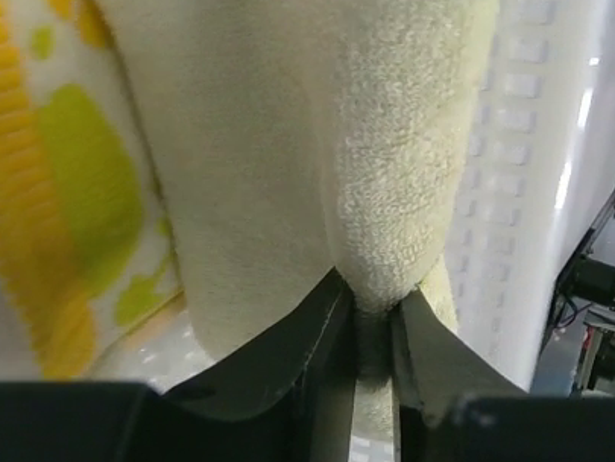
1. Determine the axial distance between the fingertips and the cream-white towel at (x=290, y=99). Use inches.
0.7 inches
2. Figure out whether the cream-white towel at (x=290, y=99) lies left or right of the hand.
left
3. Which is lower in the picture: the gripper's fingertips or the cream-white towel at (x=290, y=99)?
the gripper's fingertips
